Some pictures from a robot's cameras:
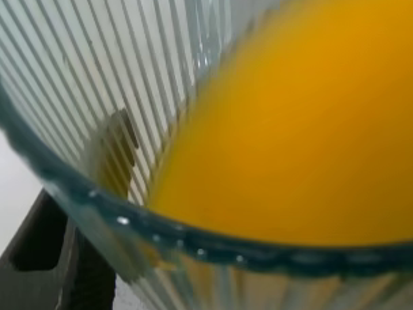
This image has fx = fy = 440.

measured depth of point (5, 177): 40 centimetres
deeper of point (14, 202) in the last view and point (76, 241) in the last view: point (14, 202) in the last view
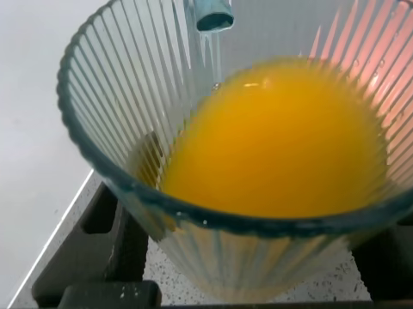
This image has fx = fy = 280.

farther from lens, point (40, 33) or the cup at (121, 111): point (40, 33)
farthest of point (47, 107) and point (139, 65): point (47, 107)
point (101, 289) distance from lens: 6 centimetres
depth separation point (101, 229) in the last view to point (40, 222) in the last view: 34 centimetres
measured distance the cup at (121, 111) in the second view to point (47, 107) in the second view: 32 centimetres
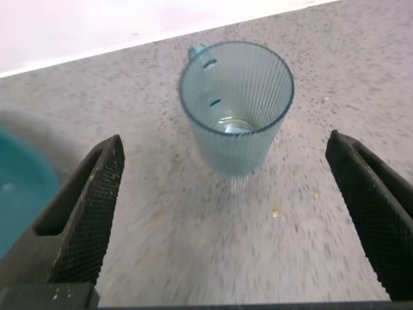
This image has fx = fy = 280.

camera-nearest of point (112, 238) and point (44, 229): point (44, 229)
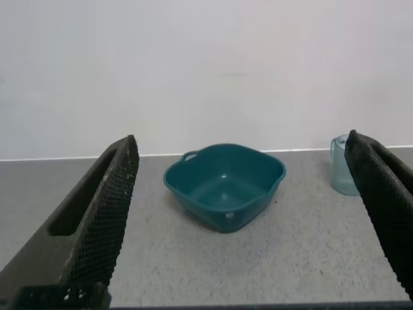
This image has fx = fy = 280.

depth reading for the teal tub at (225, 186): 63 centimetres
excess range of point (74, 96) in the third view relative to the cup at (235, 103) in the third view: 6 centimetres
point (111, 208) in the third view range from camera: 10 centimetres
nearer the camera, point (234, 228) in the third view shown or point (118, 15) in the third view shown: point (234, 228) in the third view shown
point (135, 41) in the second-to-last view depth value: 37 centimetres
